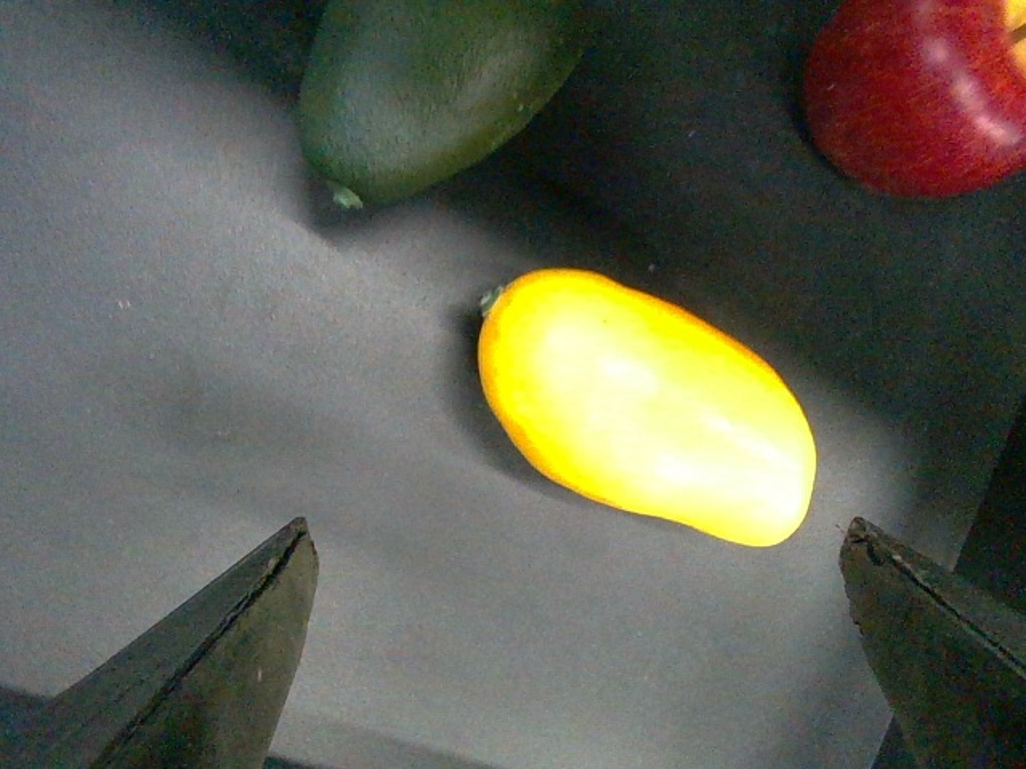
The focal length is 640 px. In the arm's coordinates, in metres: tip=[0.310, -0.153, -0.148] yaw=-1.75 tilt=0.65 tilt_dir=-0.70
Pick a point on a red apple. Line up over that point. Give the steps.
Red apple: at (914, 87)
Where the gripper would land: (424, 473)
Error right in the image ~ 0.125 m
Error up in the image ~ 0.113 m
Image right, in the arm's axes = (cos(yaw), sin(yaw)) = (cos(-1.75), sin(-1.75)) = (-0.178, -0.984)
Image up, in the arm's axes = (-sin(yaw), cos(yaw)) = (0.984, -0.178)
Move = error right * image right + error up * image up = 0.125 * (-0.178, -0.984) + 0.113 * (0.984, -0.178) = (0.089, -0.143) m
Goal = tip + move = (0.310, -0.153) + (0.089, -0.143) = (0.399, -0.296) m
Length of the move = sqrt(0.089**2 + (-0.143)**2) = 0.168 m
Lined up before moving (within 0.02 m)? 0.168 >= 0.02, so no
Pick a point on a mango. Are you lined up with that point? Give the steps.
Mango: at (640, 399)
Where the gripper would land: (424, 473)
Error right in the image ~ 0.048 m
Error up in the image ~ 0.023 m
Image right, in the arm's axes = (cos(yaw), sin(yaw)) = (cos(-1.75), sin(-1.75)) = (-0.178, -0.984)
Image up, in the arm's axes = (-sin(yaw), cos(yaw)) = (0.984, -0.178)
Move = error right * image right + error up * image up = 0.048 * (-0.178, -0.984) + 0.023 * (0.984, -0.178) = (0.014, -0.051) m
Goal = tip + move = (0.310, -0.153) + (0.014, -0.051) = (0.324, -0.204) m
Length of the move = sqrt(0.014**2 + (-0.051)**2) = 0.053 m
Lined up (within 0.02 m)? 0.053 >= 0.02, so no
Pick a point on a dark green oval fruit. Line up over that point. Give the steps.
Dark green oval fruit: at (425, 80)
Where the gripper would land: (424, 473)
Error right in the image ~ -0.013 m
Error up in the image ~ 0.092 m
Image right, in the arm's axes = (cos(yaw), sin(yaw)) = (cos(-1.75), sin(-1.75)) = (-0.178, -0.984)
Image up, in the arm's axes = (-sin(yaw), cos(yaw)) = (0.984, -0.178)
Move = error right * image right + error up * image up = -0.013 * (-0.178, -0.984) + 0.092 * (0.984, -0.178) = (0.093, -0.004) m
Goal = tip + move = (0.310, -0.153) + (0.093, -0.004) = (0.403, -0.157) m
Length of the move = sqrt(0.093**2 + (-0.004)**2) = 0.093 m
Lined up before moving (within 0.02 m)? 0.093 >= 0.02, so no
